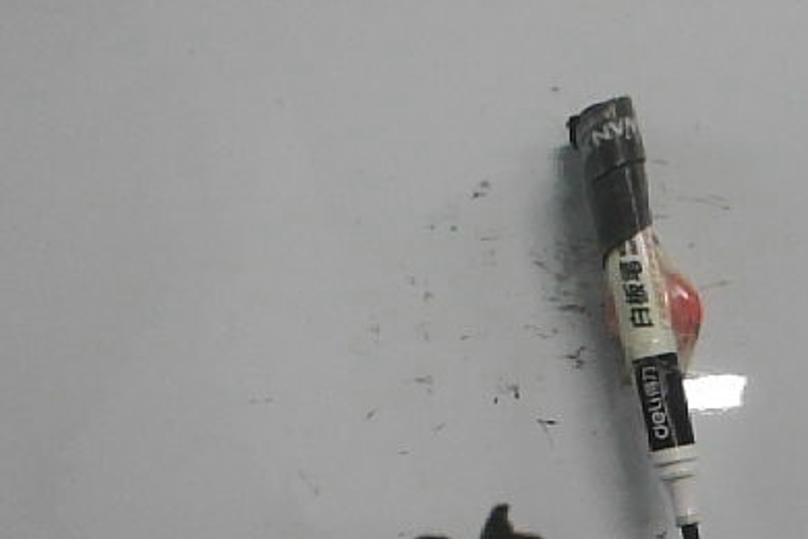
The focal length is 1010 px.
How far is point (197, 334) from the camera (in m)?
0.342
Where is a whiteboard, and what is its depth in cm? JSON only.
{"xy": [88, 235], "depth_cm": 35.0}
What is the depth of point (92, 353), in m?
0.346
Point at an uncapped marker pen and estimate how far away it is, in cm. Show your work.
Pixel: (643, 326)
Endpoints: (597, 104), (697, 523)
Size in pixels = sqrt((697 - 597)^2 + (523 - 104)^2) = 431 px
Physical size ≈ 12.9 cm
Depth = focal length * physical size / size in pixels = 1010 * 12.9 / 431 = 30.2 cm
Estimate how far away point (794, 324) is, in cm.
32.2
